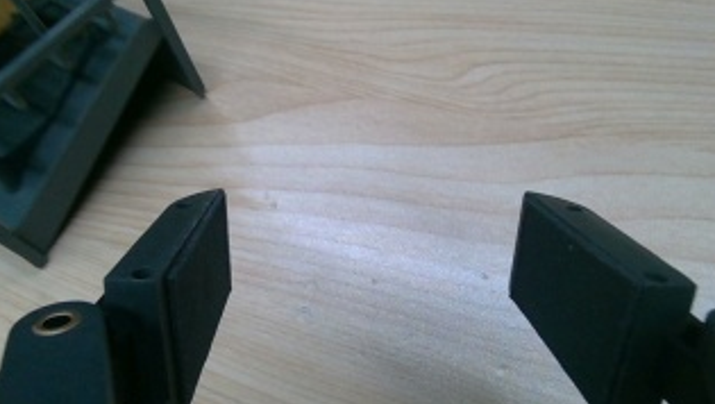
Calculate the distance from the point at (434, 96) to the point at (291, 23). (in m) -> Roughly 0.08 metres.
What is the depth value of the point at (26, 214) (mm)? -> Estimated at 159 millimetres.
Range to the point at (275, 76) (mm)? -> That's 205 millimetres.
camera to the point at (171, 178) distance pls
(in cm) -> About 18 centimetres from the camera.
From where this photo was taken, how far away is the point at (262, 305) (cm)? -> Somewhere near 15 centimetres.
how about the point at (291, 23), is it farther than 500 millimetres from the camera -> no
